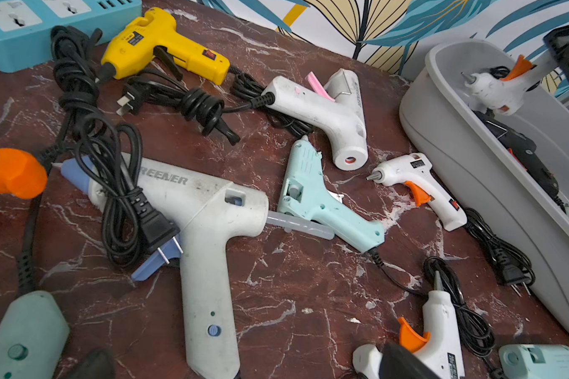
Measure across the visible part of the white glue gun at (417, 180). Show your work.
Actual size ≈ 12.0 cm
Edges: (385, 160), (462, 209)
Size in pixels = √((462 − 385)² + (209 − 160)²) = 91 px
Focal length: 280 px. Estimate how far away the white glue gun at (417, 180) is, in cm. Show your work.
Depth = focal length × actual size / size in pixels = 280 × 12.0 / 91 = 36.9 cm
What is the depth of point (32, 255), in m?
0.190
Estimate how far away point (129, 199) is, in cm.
19.3
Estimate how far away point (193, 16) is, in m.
0.395
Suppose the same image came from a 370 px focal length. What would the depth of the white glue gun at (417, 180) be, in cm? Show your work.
Depth = focal length × actual size / size in pixels = 370 × 12.0 / 91 = 48.8 cm
